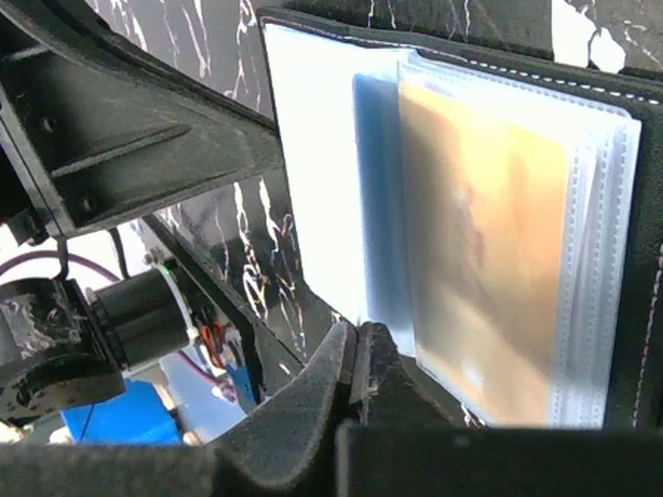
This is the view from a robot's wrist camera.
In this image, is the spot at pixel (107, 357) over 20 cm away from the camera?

yes

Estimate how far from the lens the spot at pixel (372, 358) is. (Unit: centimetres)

11.7 cm

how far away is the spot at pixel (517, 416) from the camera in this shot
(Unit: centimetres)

16.0 cm

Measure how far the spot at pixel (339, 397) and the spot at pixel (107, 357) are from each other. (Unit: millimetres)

364 mm

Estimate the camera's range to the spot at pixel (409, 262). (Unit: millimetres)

183 mm

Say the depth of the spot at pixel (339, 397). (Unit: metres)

0.100 m

